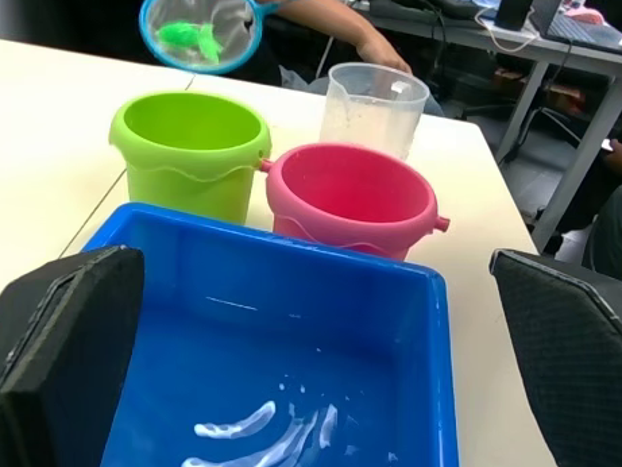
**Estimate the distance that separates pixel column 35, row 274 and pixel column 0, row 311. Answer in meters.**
0.009 m

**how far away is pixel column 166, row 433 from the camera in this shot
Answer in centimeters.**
26.1 cm

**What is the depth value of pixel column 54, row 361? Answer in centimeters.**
6.1 cm

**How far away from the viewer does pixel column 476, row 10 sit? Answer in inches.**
41.0 in

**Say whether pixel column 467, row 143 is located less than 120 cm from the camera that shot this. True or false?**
True

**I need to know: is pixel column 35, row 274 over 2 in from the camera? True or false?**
True

